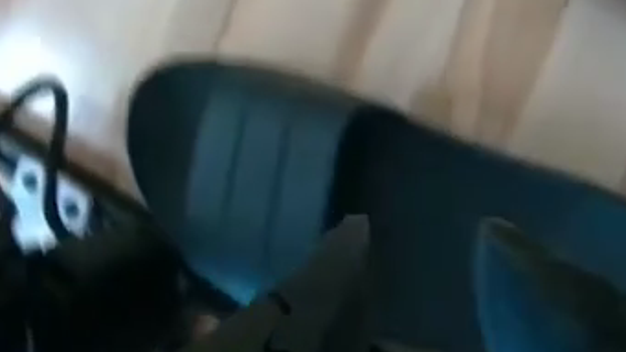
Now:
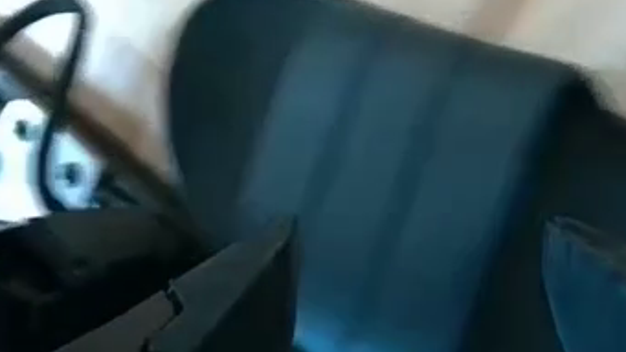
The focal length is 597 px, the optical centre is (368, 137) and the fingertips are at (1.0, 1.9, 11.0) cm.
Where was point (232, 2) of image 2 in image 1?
[164, 78]
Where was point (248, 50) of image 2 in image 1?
[178, 107]
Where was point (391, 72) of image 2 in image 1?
[259, 119]
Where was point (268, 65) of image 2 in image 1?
[192, 116]
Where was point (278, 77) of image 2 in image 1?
[199, 124]
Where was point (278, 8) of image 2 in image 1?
[193, 78]
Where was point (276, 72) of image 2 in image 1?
[198, 120]
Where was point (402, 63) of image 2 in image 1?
[264, 112]
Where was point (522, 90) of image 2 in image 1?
[330, 122]
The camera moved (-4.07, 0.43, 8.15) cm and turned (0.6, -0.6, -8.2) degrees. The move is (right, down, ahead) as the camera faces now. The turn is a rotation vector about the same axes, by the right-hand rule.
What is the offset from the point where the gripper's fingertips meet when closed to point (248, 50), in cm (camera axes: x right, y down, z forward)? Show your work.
Match in image 1: (178, 107)
Lens distortion: small
With the camera's turn undone = (178, 107) rotated by (-0.6, 0.6, 8.2) degrees = (191, 87)
Parallax in x = 191 - 248 = -57 px
Pixels from centre = 191 - 368 = -177 px
Depth = (focal length · move right - pixels from centre · move ahead) / parallax = (597 · (-4.07) - (-177) · 8.15) / (-57) = (-2429.79 - (-1442.55)) / (-57) = -987.24 / (-57) = 17.3 cm
Right of the camera = (x - centre x) · depth / focal length = (248 - 368) · 17.3 / 597 = -3.5 cm
Down from the camera = (y - centre y) · depth / focal length = (50 - 137) · 17.3 / 597 = -2.5 cm
From the fingertips = (right, down, depth) - fingertips = (-3.5, -2.5, 17.3) - (1.0, 1.9, 11.0) = (-4.5, -4.4, 6.3) cm
Is that point where the fingertips would close? no
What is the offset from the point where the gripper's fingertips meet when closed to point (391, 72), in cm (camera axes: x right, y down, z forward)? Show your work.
Match in image 1: (259, 119)
Lens distortion: small
With the camera's turn undone = (259, 119) rotated by (-0.6, 0.6, 8.2) degrees = (269, 110)
Parallax in x = 269 - 391 = -122 px
Pixels from centre = 269 - 368 = -99 px
Depth = (focal length · move right - pixels from centre · move ahead) / parallax = (597 · (-4.07) - (-99) · 8.15) / (-122) = (-2429.79 - (-806.85)) / (-122) = -1622.94 / (-122) = 13.3 cm
Right of the camera = (x - centre x) · depth / focal length = (391 - 368) · 13.3 / 597 = 0.5 cm
Down from the camera = (y - centre y) · depth / focal length = (72 - 137) · 13.3 / 597 = -1.4 cm
From the fingertips = (right, down, depth) - fingertips = (0.5, -1.4, 13.3) - (1.0, 1.9, 11.0) = (-0.5, -3.3, 2.3) cm
Is that point where the fingertips would close? no
